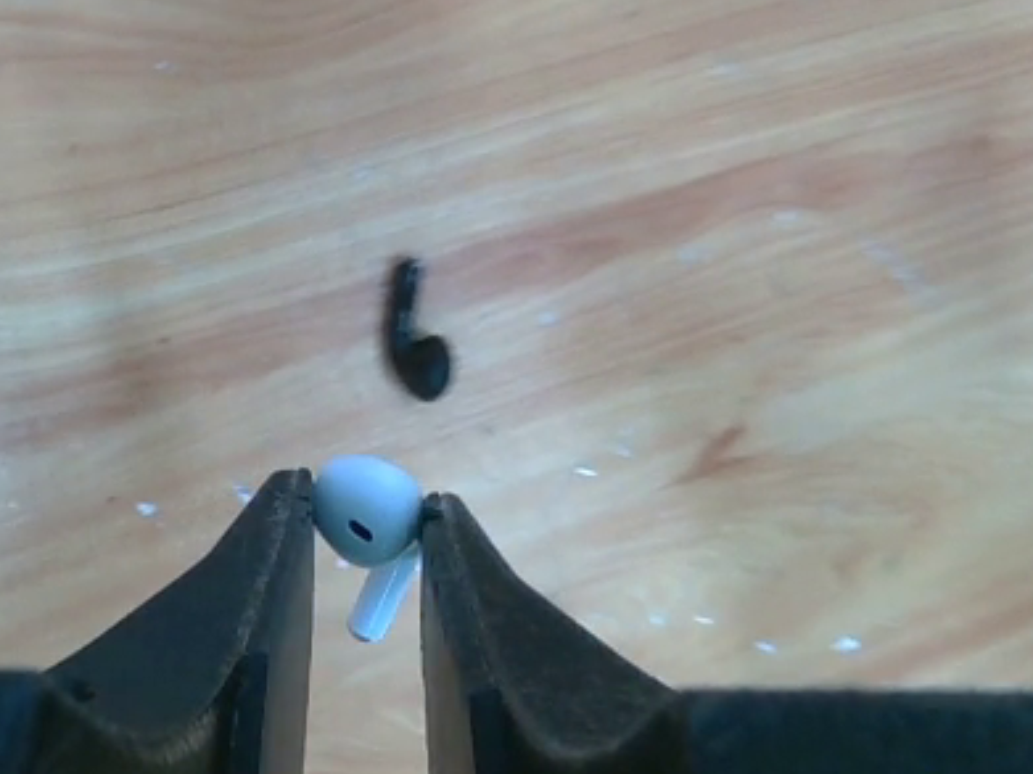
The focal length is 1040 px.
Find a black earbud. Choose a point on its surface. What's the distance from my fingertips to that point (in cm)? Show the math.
Where the fingertips would meet: at (365, 507), depth ≈ 14.9 cm
Black earbud: at (421, 357), depth ≈ 23.4 cm
Ahead = object depth - fingertip depth = 23.4 - 14.9 = 8.5 cm
Right of the fingertips ≈ 1.2 cm
Down from the fingertips ≈ -2.3 cm
Straight-line distance = √(ahead² + right² + down²) = √(8.5² + 1.2² + (-2.3)²) = 8.9 cm
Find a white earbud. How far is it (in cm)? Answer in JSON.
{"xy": [368, 503], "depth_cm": 14.2}
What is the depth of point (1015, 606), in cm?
29.7
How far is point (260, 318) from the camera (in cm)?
23.2
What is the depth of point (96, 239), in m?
0.221
